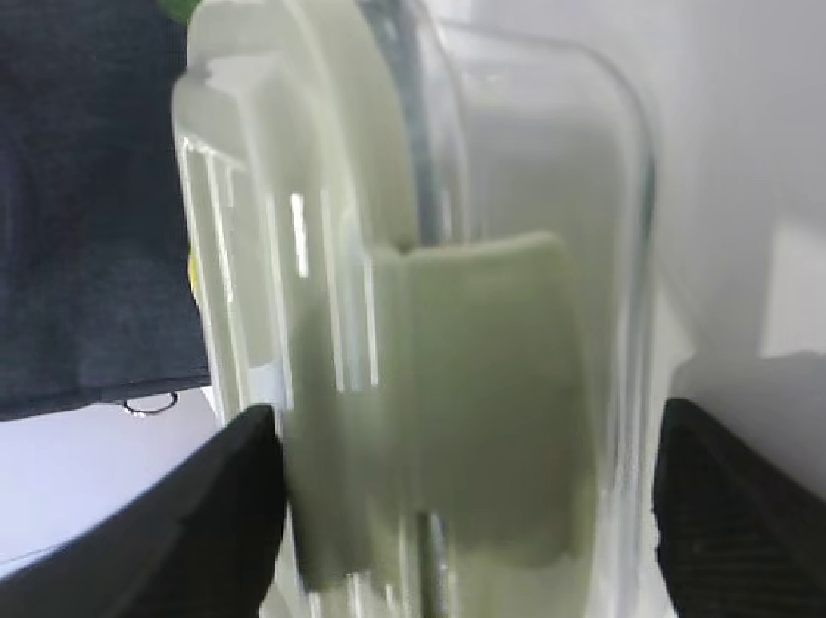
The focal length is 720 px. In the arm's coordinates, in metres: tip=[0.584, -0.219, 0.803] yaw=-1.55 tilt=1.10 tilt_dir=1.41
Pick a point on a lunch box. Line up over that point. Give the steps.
Lunch box: pixel (443, 342)
Where the gripper would land: (622, 410)
Error right in the picture ≈ 0.027 m, ignoring height (the point only appears left of the landing spot because of the viewpoint)
Error up in the picture ≈ 0.030 m
Picture right, in the arm's axes = (cos(yaw), sin(yaw)) = (cos(-1.55), sin(-1.55)) = (0.021, -1.000)
Picture up, in the arm's axes = (-sin(yaw), cos(yaw)) = (1.000, 0.021)
Move = error right × picture right + error up × picture up = 0.027 × (0.021, -1.000) + 0.030 × (1.000, 0.021) = (0.031, -0.026) m
Target = tip + move = (0.584, -0.219) + (0.031, -0.026) = (0.615, -0.245) m
Distance to move = √(0.031² + (-0.026)²) = 0.040 m
Lined up already (within 0.02 m)? 0.040 ≥ 0.02, so no
